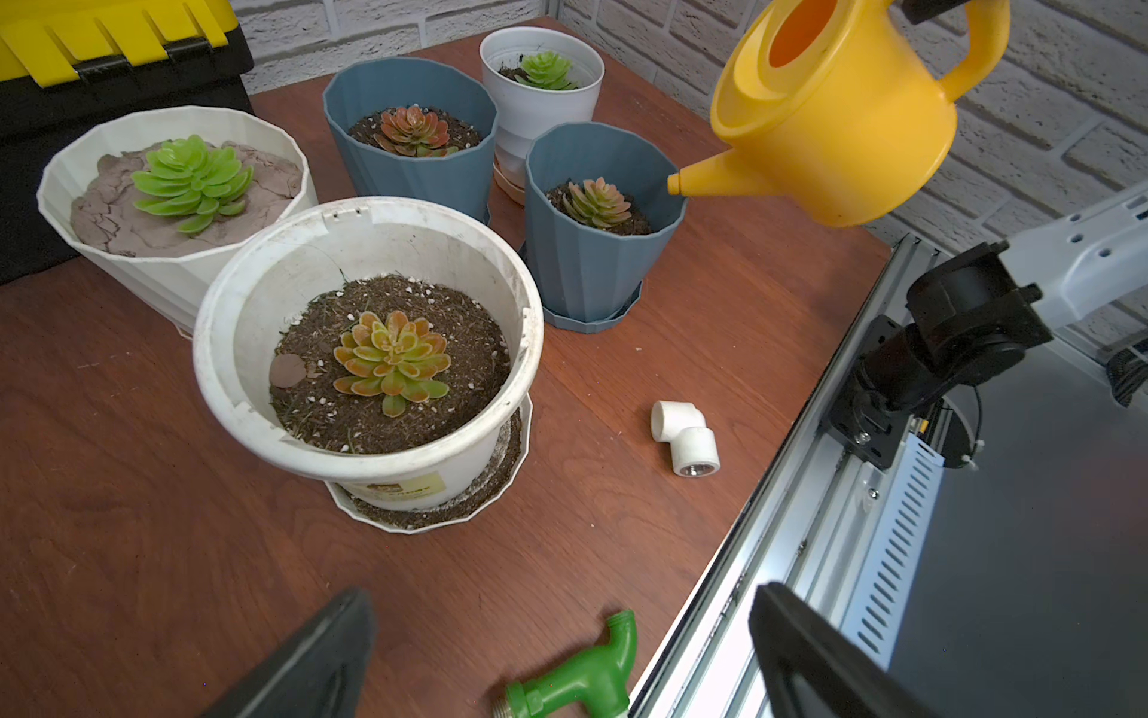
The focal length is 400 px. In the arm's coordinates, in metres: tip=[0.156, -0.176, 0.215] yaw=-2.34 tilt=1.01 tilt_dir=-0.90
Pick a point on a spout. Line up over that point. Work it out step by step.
Spout: pixel (723, 175)
Going straight down, the gripper lands at: (501, 616)
Error right in the image ≈ 0.124 m
Error up in the image ≈ 0.249 m
Image right, in the arm's axes = (cos(yaw), sin(yaw)) = (cos(-2.34), sin(-2.34)) = (-0.696, -0.718)
Image up, in the arm's axes = (-sin(yaw), cos(yaw)) = (0.718, -0.696)
Move = error right × image right + error up × image up = 0.124 × (-0.696, -0.718) + 0.249 × (0.718, -0.696) = (0.092, -0.262) m
New position = tip + move = (0.156, -0.176) + (0.092, -0.262) = (0.248, -0.438) m
Length of the move = √(0.092² + (-0.262)²) = 0.278 m
Lined up before moving (within 0.02 m)? 0.278 ≥ 0.02, so no
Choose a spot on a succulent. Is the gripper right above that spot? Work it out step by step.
Succulent: pixel (197, 180)
Going straight down, the gripper lands at: (501, 616)
Error right in the image ≈ -0.216 m
Error up in the image ≈ 0.221 m
Image right, in the arm's axes = (cos(yaw), sin(yaw)) = (cos(-2.34), sin(-2.34)) = (-0.696, -0.718)
Image up, in the arm's axes = (-sin(yaw), cos(yaw)) = (0.718, -0.696)
Move = error right × image right + error up × image up = -0.216 × (-0.696, -0.718) + 0.221 × (0.718, -0.696) = (0.309, 0.001) m
New position = tip + move = (0.156, -0.176) + (0.309, 0.001) = (0.465, -0.175) m
Length of the move = √(0.309² + 0.001²) = 0.309 m
Lined up (within 0.02 m)? 0.309 ≥ 0.02, so no
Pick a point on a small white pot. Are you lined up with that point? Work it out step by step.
Small white pot: pixel (532, 108)
Going straight down, the gripper lands at: (501, 616)
Error right in the image ≈ -0.008 m (measured parallel to the ground, though from here the point appears right of the landing spot)
Error up in the image ≈ 0.415 m
Image right, in the arm's axes = (cos(yaw), sin(yaw)) = (cos(-2.34), sin(-2.34)) = (-0.696, -0.718)
Image up, in the arm's axes = (-sin(yaw), cos(yaw)) = (0.718, -0.696)
Move = error right × image right + error up × image up = -0.008 × (-0.696, -0.718) + 0.415 × (0.718, -0.696) = (0.304, -0.283) m
New position = tip + move = (0.156, -0.176) + (0.304, -0.283) = (0.460, -0.459) m
Length of the move = √(0.304² + (-0.283)²) = 0.415 m
Lined up (within 0.02 m)? 0.415 ≥ 0.02, so no
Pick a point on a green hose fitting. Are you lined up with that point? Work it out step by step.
Green hose fitting: pixel (592, 677)
Going straight down, the gripper lands at: (501, 616)
Error right in the image ≈ 0.057 m
Error up in the image ≈ -0.030 m
Image right, in the arm's axes = (cos(yaw), sin(yaw)) = (cos(-2.34), sin(-2.34)) = (-0.696, -0.718)
Image up, in the arm's axes = (-sin(yaw), cos(yaw)) = (0.718, -0.696)
Move = error right × image right + error up × image up = 0.057 × (-0.696, -0.718) + (-0.030) × (0.718, -0.696) = (-0.061, -0.020) m
New position = tip + move = (0.156, -0.176) + (-0.061, -0.020) = (0.095, -0.196) m
Length of the move = √((-0.061)² + (-0.020)²) = 0.064 m
Lined up (within 0.02 m)? 0.064 ≥ 0.02, so no
